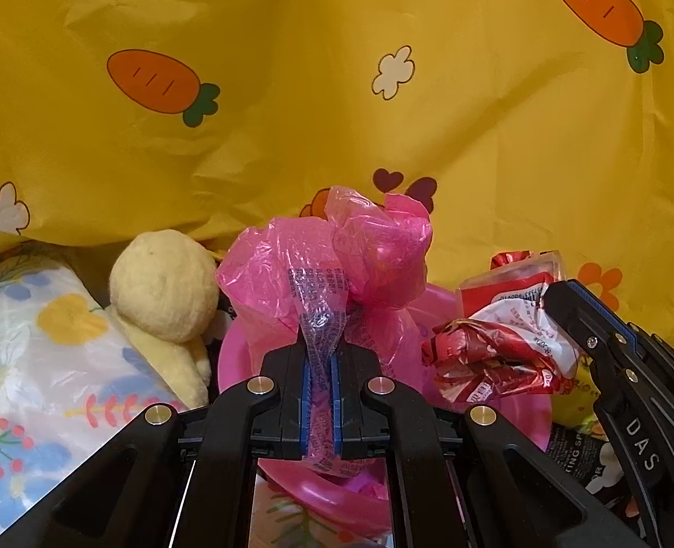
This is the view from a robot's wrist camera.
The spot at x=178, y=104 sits 14.1 inches from the camera.
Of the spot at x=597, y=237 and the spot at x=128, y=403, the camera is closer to the spot at x=128, y=403.
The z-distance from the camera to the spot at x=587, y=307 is 4.6 inches.
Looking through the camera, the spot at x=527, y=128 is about 11.2 inches away.
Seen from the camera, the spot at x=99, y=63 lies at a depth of 10.0 inches.
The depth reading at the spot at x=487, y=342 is 5.5 inches.
